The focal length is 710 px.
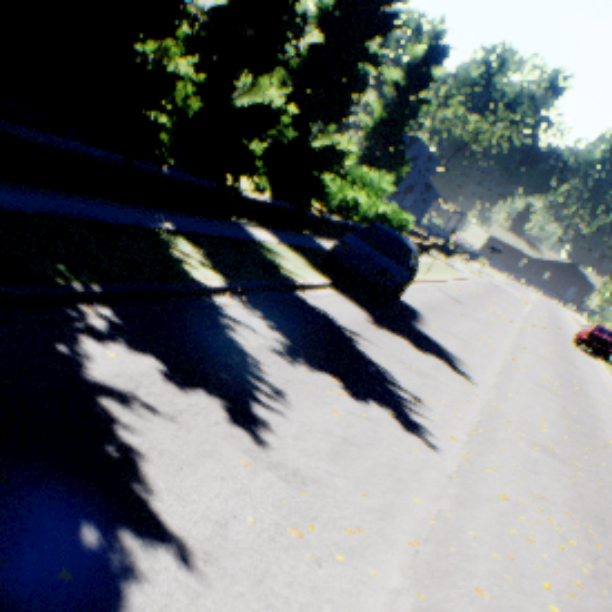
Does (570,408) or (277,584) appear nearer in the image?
(277,584)

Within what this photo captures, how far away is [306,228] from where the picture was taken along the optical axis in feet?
86.0

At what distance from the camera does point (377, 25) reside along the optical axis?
2396cm

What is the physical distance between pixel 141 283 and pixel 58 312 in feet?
7.29

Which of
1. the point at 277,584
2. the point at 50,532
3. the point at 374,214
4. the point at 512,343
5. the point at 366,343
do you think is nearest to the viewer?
the point at 50,532

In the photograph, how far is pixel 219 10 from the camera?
58.2 ft

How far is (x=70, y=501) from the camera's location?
163 inches

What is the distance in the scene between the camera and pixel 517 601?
6.56 m

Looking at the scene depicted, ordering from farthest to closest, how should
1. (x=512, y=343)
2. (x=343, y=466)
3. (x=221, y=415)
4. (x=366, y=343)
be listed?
(x=512, y=343) > (x=366, y=343) > (x=343, y=466) > (x=221, y=415)

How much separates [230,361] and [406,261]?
12251 millimetres

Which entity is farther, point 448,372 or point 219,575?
point 448,372

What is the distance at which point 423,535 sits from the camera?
6.81 meters

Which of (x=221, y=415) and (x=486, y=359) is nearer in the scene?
(x=221, y=415)

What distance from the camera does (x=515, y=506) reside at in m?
9.29

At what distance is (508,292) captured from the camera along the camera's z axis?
68827 mm

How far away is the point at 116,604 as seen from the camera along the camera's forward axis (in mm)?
3523

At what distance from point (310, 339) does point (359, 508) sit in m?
5.55

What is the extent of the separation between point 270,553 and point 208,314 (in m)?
5.51

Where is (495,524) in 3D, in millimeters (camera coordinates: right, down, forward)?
(2062, 2493, 8244)

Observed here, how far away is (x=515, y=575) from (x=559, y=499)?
3943mm

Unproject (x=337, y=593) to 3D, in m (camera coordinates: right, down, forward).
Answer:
(0.22, 2.05, 4.94)

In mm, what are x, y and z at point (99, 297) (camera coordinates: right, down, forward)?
(-2419, -91, 8115)

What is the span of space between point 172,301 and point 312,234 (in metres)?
17.3
